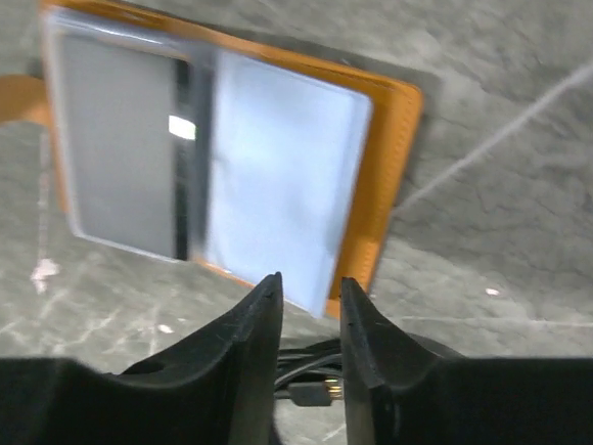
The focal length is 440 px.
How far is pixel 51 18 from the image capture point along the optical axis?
6.64 inches

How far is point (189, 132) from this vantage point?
0.558 feet

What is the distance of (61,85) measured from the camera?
17.6cm

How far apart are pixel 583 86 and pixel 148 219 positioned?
0.17m

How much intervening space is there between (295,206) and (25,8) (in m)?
0.14

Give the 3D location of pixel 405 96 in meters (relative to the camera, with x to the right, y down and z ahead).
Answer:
(0.037, -0.042, 0.148)

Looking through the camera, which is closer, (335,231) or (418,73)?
(418,73)

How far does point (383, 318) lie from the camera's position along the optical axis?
10.1 cm

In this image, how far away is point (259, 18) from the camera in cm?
15.9

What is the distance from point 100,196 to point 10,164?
0.08 metres

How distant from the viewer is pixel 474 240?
163 mm

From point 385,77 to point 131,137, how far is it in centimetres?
10.0

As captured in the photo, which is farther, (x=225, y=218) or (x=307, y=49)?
(x=225, y=218)

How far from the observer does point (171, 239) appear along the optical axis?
0.642ft

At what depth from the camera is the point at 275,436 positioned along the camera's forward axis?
251mm

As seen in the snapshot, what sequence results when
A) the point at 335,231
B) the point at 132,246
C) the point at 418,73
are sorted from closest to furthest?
the point at 418,73, the point at 335,231, the point at 132,246

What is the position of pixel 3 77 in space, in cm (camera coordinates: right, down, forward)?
(-12.8, -6.4, 20.3)

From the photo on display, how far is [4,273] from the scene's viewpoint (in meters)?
0.28

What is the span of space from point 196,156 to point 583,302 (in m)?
0.16

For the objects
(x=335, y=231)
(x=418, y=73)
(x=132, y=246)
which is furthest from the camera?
(x=132, y=246)

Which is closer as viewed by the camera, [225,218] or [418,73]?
[418,73]

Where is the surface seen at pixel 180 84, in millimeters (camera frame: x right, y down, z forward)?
(-42, -50, 163)
